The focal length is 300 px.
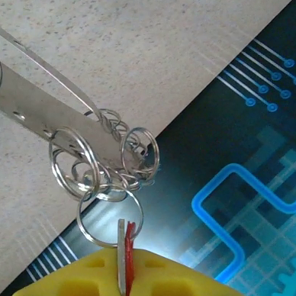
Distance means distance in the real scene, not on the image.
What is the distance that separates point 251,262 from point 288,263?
0.063 m

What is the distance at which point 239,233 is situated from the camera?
586 mm

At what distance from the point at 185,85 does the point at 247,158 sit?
0.644ft

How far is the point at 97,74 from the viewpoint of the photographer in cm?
34.9

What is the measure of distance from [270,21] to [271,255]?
0.471 meters

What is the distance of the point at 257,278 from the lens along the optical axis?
22.12 inches

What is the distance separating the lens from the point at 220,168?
622 millimetres

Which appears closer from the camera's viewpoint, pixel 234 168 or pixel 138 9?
pixel 138 9

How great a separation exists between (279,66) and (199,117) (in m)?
0.192

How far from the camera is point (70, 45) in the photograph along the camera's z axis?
288 mm

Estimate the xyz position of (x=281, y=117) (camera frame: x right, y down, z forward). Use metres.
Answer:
(0.266, -0.062, 0.620)

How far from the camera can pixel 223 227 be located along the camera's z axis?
1.952ft

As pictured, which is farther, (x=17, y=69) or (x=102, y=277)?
(x=17, y=69)

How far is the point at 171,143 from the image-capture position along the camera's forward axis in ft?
2.154

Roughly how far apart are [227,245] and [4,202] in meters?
0.414

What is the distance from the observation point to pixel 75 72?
31.9 centimetres

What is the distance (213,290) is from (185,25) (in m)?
0.402

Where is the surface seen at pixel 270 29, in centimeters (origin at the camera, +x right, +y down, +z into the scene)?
(26.1, -25.5, 66.6)

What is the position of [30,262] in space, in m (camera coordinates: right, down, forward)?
(-0.258, 0.252, 0.633)

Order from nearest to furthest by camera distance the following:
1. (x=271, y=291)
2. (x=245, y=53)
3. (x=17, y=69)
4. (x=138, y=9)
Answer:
1. (x=17, y=69)
2. (x=138, y=9)
3. (x=271, y=291)
4. (x=245, y=53)

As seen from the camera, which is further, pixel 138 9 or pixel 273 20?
pixel 273 20

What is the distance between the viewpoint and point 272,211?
584mm

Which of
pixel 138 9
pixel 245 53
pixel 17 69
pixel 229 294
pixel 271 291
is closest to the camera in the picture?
pixel 229 294
